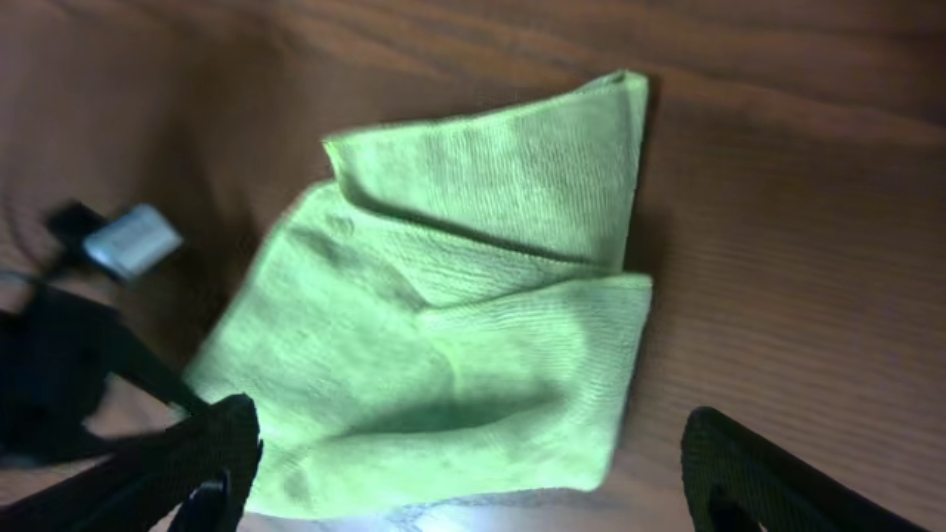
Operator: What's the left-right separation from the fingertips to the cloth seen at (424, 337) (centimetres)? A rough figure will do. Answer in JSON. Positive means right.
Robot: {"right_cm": -2}
